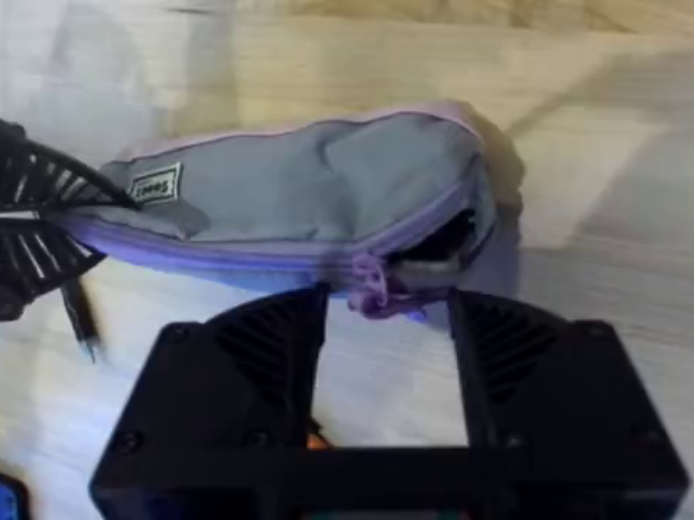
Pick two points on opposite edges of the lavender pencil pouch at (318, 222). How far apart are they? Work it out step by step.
True size ≈ 16.9 cm
Edges: (108, 252), (491, 198)
Apparent size = √((491 − 108)² + (252 − 198)²) = 387 px
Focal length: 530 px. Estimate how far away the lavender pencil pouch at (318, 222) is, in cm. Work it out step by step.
Depth = focal length × true size ÷ apparent size = 530 × 16.9 ÷ 387 = 23.1 cm
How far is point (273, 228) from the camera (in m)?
0.22
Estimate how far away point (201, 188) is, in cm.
25.0
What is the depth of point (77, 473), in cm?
42.0
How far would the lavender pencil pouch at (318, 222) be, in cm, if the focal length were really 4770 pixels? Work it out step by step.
Depth = focal length × true size ÷ apparent size = 4770 × 16.9 ÷ 387 = 208.3 cm
